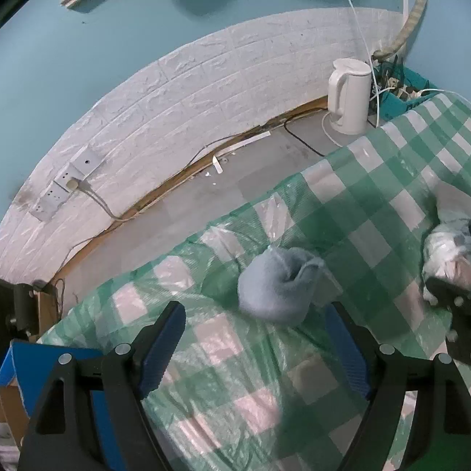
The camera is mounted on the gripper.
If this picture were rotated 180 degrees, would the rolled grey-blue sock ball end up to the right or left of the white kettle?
right

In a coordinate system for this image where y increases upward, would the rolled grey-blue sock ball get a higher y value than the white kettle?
no

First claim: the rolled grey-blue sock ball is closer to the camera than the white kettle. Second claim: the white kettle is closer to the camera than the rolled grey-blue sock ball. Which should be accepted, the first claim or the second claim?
the first claim

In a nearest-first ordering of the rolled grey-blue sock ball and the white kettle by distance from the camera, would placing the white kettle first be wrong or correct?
wrong

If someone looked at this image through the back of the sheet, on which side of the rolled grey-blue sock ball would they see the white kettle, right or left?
left

